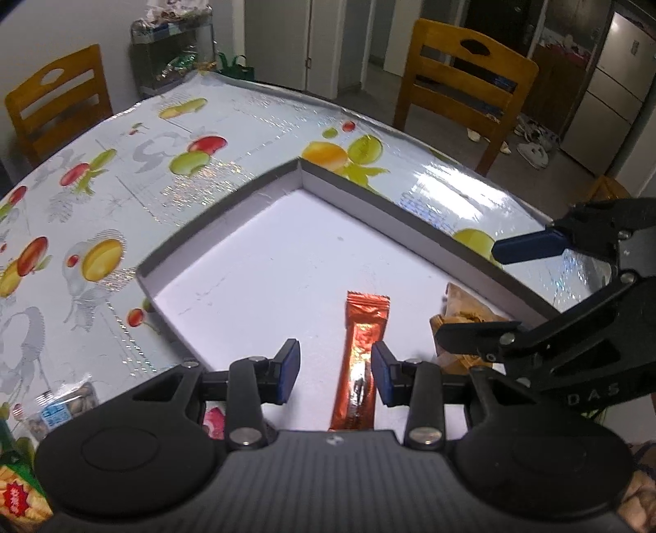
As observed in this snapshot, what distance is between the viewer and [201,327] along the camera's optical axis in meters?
0.212

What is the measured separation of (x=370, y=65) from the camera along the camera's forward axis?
2823 mm

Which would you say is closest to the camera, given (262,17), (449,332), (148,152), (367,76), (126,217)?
(449,332)

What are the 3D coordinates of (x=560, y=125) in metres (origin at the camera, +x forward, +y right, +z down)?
(2.216, 2.358, -1.543)

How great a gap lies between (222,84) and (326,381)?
54.0 centimetres

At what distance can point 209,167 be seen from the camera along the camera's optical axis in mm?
331

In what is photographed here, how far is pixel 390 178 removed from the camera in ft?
1.087

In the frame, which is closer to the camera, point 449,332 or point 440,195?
point 449,332

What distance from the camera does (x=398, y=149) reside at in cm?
34.4

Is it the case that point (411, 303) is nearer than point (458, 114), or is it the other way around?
point (411, 303)

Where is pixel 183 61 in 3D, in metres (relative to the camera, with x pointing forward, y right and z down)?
(0.964, -0.651, -0.926)

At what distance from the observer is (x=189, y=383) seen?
0.261 ft

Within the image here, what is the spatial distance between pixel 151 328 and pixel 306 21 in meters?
2.489

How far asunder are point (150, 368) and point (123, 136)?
409 millimetres

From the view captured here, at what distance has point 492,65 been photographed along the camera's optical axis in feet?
2.256

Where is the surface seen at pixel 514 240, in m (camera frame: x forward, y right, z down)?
(0.173, 0.118, -0.022)

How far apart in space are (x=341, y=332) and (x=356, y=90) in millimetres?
2673

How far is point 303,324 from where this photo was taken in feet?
0.736

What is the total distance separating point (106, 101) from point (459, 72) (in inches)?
50.38

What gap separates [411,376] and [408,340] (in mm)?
125

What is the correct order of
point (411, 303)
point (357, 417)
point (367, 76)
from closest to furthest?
point (357, 417) < point (411, 303) < point (367, 76)

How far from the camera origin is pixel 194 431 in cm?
5.7

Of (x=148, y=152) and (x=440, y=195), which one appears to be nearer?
(x=440, y=195)
